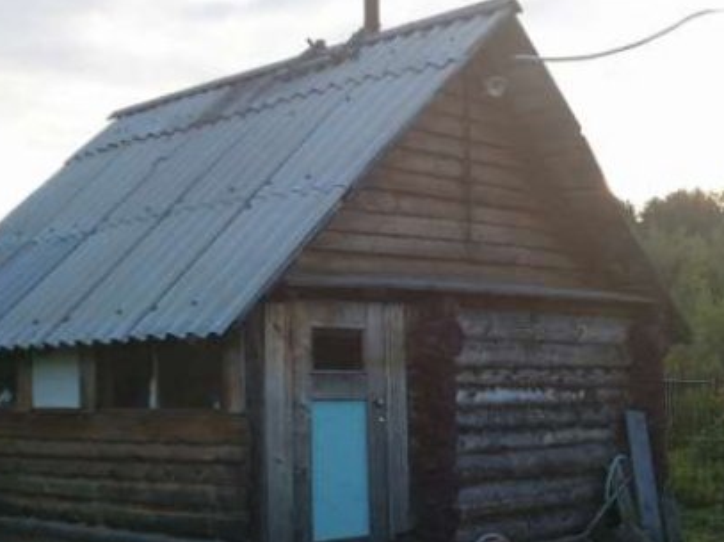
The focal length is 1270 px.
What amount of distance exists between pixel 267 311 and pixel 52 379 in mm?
3407

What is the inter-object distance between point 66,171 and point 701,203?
61.1m

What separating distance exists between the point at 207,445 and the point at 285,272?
5.68 ft

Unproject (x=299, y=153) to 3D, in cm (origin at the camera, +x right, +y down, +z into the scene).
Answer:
(-63, -118, 1290)

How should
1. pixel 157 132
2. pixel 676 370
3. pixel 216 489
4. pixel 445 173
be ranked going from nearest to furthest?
1. pixel 216 489
2. pixel 445 173
3. pixel 157 132
4. pixel 676 370

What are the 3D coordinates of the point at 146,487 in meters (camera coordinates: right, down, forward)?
(-2.05, 2.07, 12.07)

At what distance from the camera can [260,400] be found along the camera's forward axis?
1105 cm

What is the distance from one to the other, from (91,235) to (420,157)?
3.97 meters

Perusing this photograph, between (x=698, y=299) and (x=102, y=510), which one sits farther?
(x=698, y=299)

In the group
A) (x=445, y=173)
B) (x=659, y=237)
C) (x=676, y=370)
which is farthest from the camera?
(x=659, y=237)

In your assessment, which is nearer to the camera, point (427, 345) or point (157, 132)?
point (427, 345)

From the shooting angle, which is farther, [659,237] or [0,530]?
[659,237]

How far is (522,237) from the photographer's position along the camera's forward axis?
47.1 ft

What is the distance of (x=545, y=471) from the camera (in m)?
13.9

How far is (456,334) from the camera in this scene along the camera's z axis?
1257cm

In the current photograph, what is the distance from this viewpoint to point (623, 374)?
15329mm

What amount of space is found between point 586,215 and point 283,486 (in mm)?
5445

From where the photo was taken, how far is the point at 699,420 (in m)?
23.9

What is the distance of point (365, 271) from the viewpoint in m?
12.4

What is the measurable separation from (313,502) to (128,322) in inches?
92.0

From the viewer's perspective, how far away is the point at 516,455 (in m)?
13.6

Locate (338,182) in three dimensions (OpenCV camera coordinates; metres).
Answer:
(-0.21, -0.81, 11.66)

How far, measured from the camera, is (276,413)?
11242 millimetres
